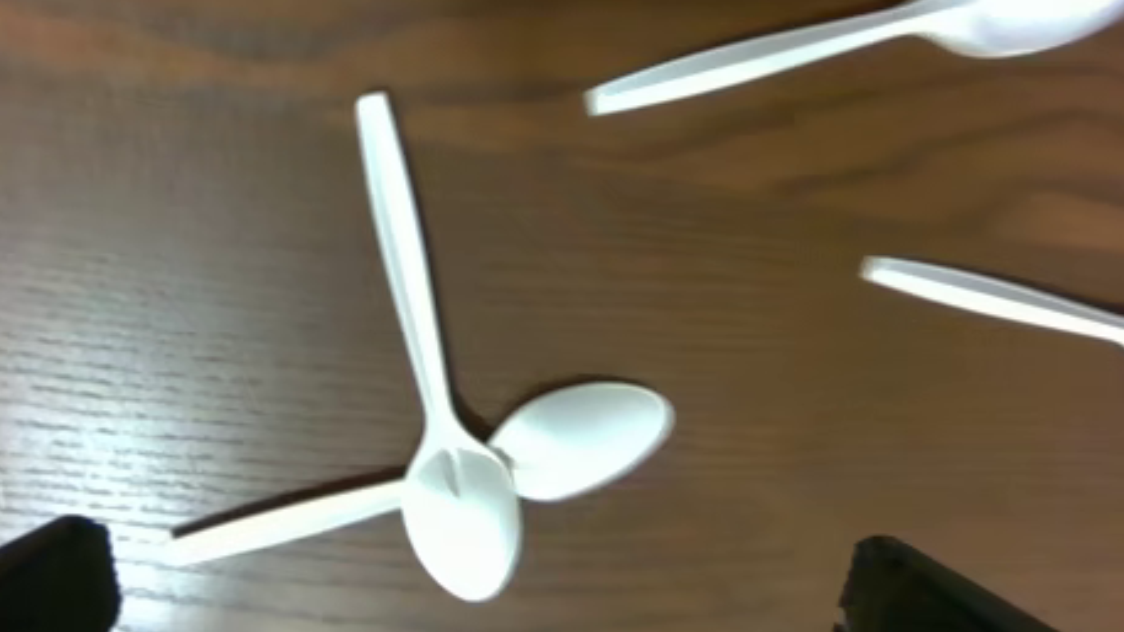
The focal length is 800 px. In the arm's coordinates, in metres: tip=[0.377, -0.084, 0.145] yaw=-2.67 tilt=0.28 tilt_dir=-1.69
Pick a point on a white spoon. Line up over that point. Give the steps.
White spoon: pixel (574, 438)
Spot straight below the gripper: (395, 311)
Offset right in the picture ≈ 0.057 m
Offset up in the picture ≈ -0.044 m
Picture right, in the arm's axes = (cos(yaw), sin(yaw)) = (cos(-2.67), sin(-2.67)) = (-0.891, -0.454)
Picture up, in the arm's axes = (-sin(yaw), cos(yaw)) = (0.454, -0.891)
Move = offset right × picture right + offset up × picture up = 0.057 × (-0.891, -0.454) + (-0.044) × (0.454, -0.891) = (-0.071, 0.013) m
Target = tip + move = (0.377, -0.084) + (-0.071, 0.013) = (0.306, -0.071) m
Distance to move = √((-0.071)² + 0.013²) = 0.072 m
Lined up before moving (within 0.02 m)? 0.072 ≥ 0.02, so no
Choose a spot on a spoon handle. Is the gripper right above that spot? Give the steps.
Spoon handle: pixel (957, 288)
Spot straight below the gripper: (395, 311)
Offset right in the picture ≈ 0.189 m
Offset up in the picture ≈ 0.003 m
Picture right, in the arm's axes = (cos(yaw), sin(yaw)) = (cos(-2.67), sin(-2.67)) = (-0.891, -0.454)
Picture up, in the arm's axes = (-sin(yaw), cos(yaw)) = (0.454, -0.891)
Move = offset right × picture right + offset up × picture up = 0.189 × (-0.891, -0.454) + 0.003 × (0.454, -0.891) = (-0.167, -0.088) m
Target = tip + move = (0.377, -0.084) + (-0.167, -0.088) = (0.210, -0.172) m
Distance to move = √((-0.167)² + (-0.088)²) = 0.189 m
Lined up (within 0.02 m)? 0.189 ≥ 0.02, so no
